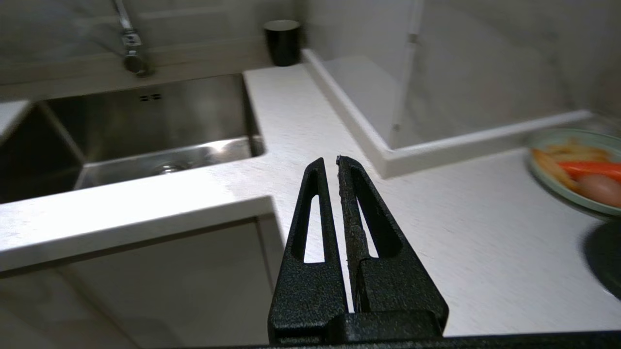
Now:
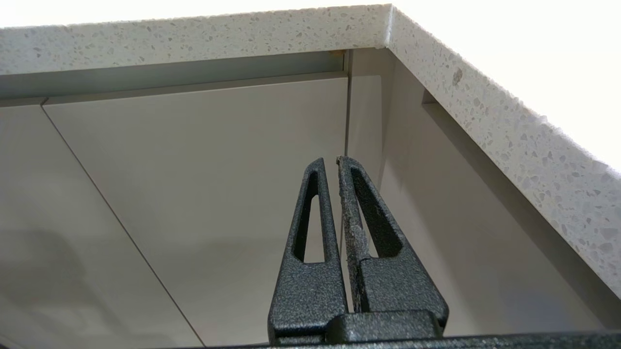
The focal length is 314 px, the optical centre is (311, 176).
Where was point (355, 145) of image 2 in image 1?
[271, 253]
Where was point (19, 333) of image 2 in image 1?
out of view
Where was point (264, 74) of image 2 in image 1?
[203, 228]
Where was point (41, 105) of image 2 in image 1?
[55, 268]
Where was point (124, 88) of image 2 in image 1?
[110, 248]
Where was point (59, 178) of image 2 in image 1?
[64, 302]
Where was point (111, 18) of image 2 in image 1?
[104, 227]
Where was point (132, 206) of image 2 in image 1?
[118, 309]
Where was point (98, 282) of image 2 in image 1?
out of view
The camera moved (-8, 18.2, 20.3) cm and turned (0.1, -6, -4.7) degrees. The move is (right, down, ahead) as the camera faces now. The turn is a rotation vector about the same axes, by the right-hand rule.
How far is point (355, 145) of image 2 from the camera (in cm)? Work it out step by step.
Same point in image 1: (271, 253)
Lens distortion: small
Corrected for the turn = (271, 253) rotated by (-0.1, 6, 4.7) degrees = (298, 251)
Parallax in y = 251 - 145 = 106 px
Pixels from centre = 251 - 176 = 75 px
Depth = (focal length · move down - pixels from centre · move ahead) / parallax = (314 · 18.2 - 75 · 20.3) / 106 = (5714.8 - 1522.5) / 106 = 4192.3 / 106 = 39.6 cm
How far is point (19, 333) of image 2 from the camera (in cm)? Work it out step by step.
Same point in image 1: out of view, so can't triangulate
Depth by eye ≈ 57.6 cm
